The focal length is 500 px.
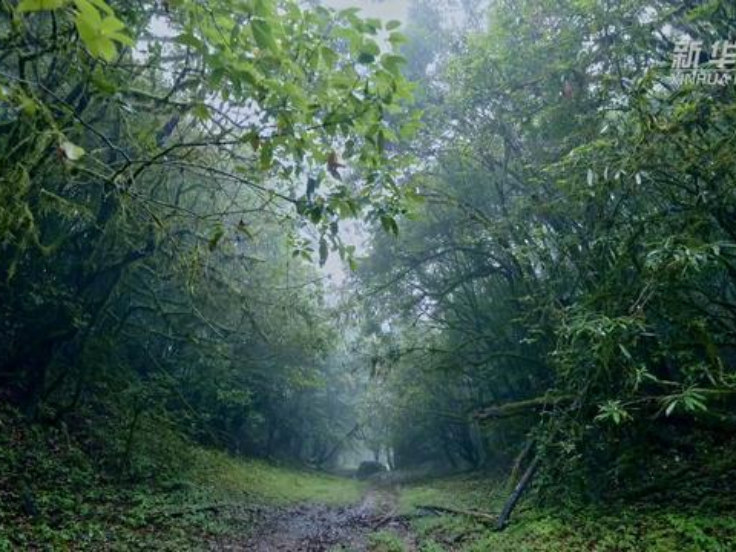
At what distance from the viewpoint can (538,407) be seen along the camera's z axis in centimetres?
1035

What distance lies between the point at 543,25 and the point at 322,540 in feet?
34.6

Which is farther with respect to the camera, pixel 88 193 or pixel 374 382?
pixel 374 382

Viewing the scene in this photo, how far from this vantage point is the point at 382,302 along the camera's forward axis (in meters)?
15.2

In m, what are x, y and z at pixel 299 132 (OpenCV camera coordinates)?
(-0.45, -0.95, 3.27)

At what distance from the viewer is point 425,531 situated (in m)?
9.70

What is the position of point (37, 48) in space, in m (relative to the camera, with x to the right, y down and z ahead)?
(-3.75, -2.58, 5.51)

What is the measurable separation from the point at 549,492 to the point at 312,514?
21.4ft

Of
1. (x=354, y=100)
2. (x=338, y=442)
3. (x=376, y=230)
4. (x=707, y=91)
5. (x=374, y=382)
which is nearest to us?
(x=354, y=100)

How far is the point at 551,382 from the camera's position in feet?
39.1

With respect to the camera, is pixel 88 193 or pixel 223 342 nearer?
pixel 88 193

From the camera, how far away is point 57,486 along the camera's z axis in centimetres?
784

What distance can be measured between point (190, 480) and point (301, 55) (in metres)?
11.2

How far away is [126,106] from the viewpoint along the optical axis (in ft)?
11.8

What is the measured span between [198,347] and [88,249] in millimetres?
3685

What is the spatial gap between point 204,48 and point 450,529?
9.29 meters

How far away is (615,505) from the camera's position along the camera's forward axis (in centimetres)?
769

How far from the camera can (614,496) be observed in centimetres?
802

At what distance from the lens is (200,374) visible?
1677 cm

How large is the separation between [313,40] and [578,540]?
6.96 meters

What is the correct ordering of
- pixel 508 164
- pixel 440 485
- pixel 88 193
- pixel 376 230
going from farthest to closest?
pixel 440 485
pixel 376 230
pixel 508 164
pixel 88 193

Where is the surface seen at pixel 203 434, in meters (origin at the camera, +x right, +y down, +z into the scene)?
(-6.41, 6.16, 19.09)

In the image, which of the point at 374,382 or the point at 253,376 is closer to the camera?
the point at 253,376
